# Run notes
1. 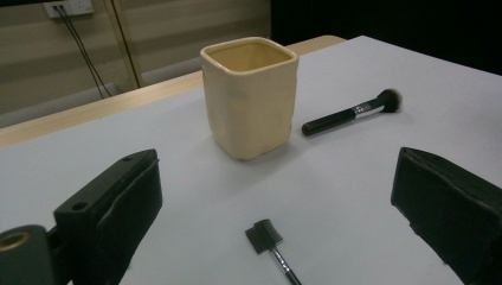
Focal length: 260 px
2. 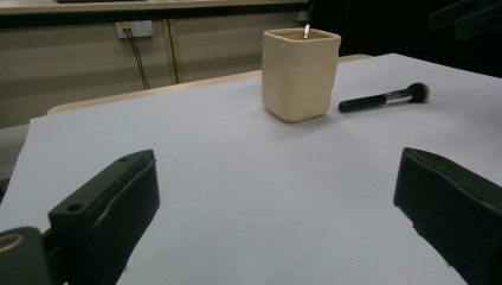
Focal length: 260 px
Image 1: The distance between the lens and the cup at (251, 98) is 23.5 cm.
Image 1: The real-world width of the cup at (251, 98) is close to 9.5 cm.
